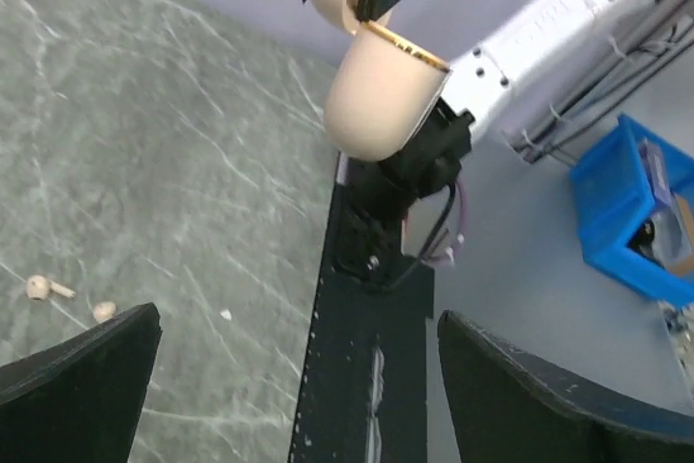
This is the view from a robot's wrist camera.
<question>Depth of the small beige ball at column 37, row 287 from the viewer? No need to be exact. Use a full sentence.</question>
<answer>The estimated depth of the small beige ball at column 37, row 287 from the camera is 346 millimeters.</answer>
